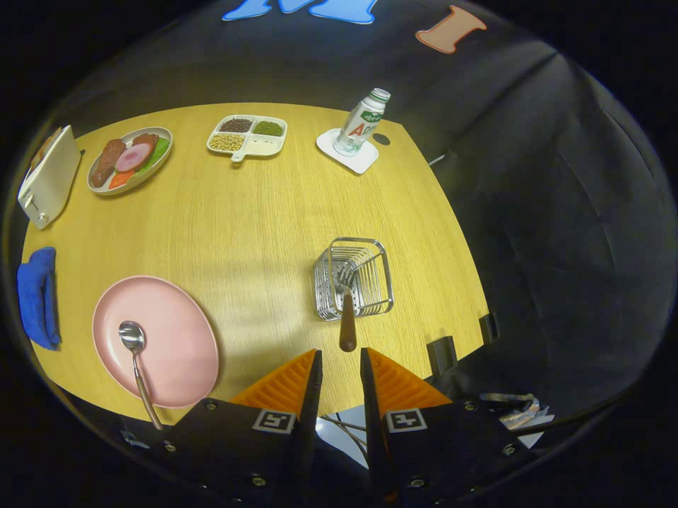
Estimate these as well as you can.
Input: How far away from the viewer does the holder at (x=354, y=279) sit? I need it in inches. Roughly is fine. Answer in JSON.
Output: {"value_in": 14}
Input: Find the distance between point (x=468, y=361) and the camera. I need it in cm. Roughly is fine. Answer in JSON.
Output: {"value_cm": 82}
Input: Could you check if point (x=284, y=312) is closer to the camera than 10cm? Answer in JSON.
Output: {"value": false}
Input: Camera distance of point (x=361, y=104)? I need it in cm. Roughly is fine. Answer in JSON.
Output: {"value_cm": 36}
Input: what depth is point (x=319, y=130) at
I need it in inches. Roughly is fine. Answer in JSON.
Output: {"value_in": 20}
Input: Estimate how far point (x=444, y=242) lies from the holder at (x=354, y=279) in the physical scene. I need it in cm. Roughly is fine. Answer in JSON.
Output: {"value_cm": 27}
